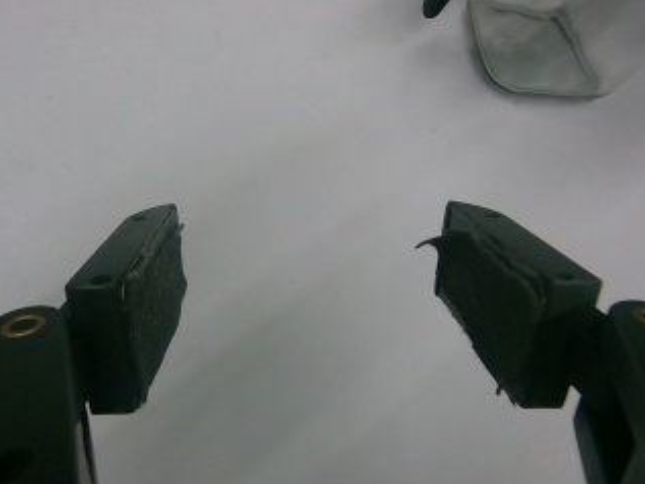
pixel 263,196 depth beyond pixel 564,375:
10 centimeters
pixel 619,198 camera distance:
22 centimeters
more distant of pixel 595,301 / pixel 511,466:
pixel 511,466
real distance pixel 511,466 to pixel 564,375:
10 centimeters
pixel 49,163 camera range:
16 centimeters
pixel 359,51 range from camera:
22 centimeters
